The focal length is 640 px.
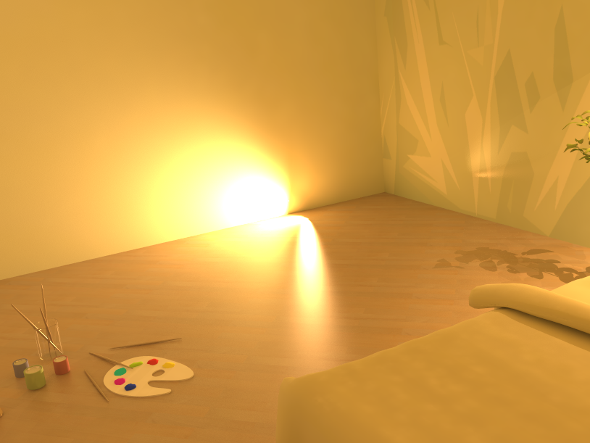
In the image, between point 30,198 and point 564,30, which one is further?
point 30,198

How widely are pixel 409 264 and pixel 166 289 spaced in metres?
1.34

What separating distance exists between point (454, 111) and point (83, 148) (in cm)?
240

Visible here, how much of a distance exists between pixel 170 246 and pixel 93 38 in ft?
4.56

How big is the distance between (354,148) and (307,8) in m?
1.09

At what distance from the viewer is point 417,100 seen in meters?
4.57

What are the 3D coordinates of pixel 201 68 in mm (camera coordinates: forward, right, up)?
(4235, -620, 1010)

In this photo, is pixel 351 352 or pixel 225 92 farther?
pixel 225 92

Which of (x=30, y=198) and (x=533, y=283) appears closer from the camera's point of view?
(x=533, y=283)

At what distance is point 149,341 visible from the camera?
2.87 meters

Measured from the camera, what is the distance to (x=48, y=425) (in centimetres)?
230

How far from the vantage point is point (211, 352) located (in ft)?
8.99

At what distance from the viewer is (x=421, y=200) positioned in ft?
15.6

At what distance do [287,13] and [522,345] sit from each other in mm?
3333

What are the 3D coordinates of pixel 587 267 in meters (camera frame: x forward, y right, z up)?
(3.28, 1.48, -0.24)

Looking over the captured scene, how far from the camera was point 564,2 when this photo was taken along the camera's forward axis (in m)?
3.37

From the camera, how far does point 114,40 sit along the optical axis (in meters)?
3.94

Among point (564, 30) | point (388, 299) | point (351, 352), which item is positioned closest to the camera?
point (351, 352)

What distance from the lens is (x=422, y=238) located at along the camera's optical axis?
395 centimetres

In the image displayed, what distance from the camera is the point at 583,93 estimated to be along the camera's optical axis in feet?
11.1

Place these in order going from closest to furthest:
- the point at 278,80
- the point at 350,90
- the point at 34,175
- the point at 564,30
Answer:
the point at 564,30 → the point at 34,175 → the point at 278,80 → the point at 350,90

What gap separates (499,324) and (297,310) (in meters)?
1.38

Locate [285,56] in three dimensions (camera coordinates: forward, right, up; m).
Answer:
(4.50, -0.07, 1.16)
